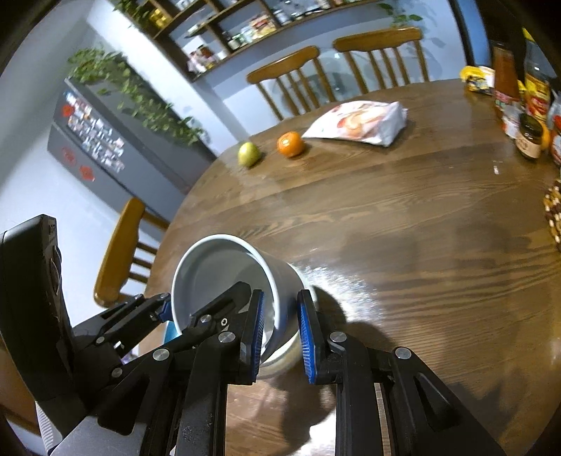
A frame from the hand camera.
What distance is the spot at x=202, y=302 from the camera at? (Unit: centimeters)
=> 14.4 centimeters.
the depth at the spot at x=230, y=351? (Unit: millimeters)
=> 71 millimeters.
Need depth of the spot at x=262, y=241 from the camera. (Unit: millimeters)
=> 369 millimeters.
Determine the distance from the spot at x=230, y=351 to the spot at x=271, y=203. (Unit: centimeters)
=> 35.5 centimeters.
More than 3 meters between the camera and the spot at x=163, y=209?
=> No.
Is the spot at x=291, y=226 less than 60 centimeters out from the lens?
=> Yes.
